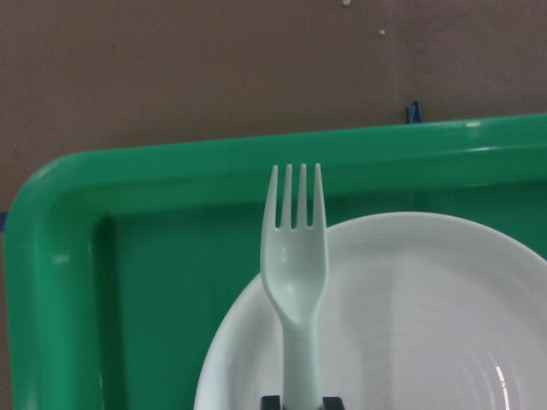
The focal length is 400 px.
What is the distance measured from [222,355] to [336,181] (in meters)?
0.09

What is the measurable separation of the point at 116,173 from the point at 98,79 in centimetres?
6.7

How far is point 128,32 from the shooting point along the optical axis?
203 mm

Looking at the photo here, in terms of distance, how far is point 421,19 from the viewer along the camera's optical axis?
20.2 cm

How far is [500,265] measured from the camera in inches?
7.15

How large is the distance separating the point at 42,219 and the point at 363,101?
158mm

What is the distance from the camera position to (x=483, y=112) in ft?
0.66

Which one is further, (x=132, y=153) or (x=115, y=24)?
(x=115, y=24)

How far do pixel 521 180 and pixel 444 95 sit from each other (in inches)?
2.25

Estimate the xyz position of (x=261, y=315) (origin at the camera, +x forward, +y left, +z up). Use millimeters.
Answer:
(181, 6, -50)

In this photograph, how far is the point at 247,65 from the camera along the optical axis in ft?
0.66

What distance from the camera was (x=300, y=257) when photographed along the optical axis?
150mm

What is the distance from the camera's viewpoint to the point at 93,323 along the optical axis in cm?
18.9

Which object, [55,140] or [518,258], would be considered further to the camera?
[55,140]

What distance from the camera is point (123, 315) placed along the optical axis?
0.631 ft

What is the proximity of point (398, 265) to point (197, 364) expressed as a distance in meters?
0.11

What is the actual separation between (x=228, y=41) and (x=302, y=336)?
0.488 ft

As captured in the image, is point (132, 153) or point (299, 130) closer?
point (132, 153)

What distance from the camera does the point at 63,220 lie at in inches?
6.92

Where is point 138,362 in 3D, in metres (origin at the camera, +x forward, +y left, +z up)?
(0.191, 0.065, -0.075)

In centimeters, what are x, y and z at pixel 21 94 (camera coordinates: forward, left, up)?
(20.2, 12.9, 5.8)
